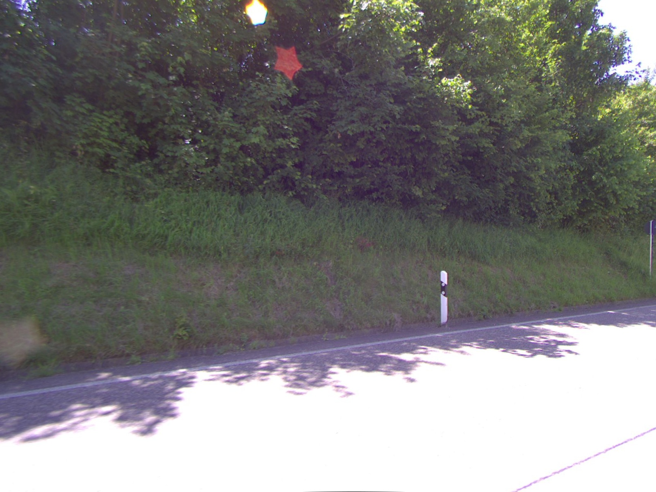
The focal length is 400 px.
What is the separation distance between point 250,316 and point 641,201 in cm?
2095

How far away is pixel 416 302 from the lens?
879 cm

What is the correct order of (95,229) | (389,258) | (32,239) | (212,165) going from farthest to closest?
(389,258)
(212,165)
(95,229)
(32,239)

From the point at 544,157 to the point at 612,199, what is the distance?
5.44 meters

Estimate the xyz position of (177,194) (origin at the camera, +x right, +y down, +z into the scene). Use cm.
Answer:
(-308, -102, 856)

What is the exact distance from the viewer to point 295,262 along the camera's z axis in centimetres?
842

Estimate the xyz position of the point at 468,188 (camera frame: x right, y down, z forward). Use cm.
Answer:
(435, -171, 1225)

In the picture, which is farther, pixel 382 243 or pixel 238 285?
pixel 382 243

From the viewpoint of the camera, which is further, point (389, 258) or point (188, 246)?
point (389, 258)

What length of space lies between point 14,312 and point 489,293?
376 inches

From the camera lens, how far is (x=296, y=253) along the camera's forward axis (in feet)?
28.2

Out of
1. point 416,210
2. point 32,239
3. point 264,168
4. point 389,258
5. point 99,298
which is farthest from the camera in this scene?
point 416,210

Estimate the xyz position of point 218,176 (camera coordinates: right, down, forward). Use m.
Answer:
(-2.51, -1.54, 9.50)

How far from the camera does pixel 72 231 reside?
22.5ft

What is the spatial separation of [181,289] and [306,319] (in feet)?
7.04

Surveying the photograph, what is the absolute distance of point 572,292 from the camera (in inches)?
464

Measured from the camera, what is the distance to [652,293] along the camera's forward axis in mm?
13759

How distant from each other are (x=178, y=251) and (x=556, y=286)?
34.7 feet

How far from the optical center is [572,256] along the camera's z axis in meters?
14.4

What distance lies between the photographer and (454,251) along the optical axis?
37.1 feet

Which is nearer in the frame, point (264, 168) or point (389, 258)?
point (389, 258)

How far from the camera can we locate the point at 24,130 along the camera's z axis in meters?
8.68

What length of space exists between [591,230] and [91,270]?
62.0 ft
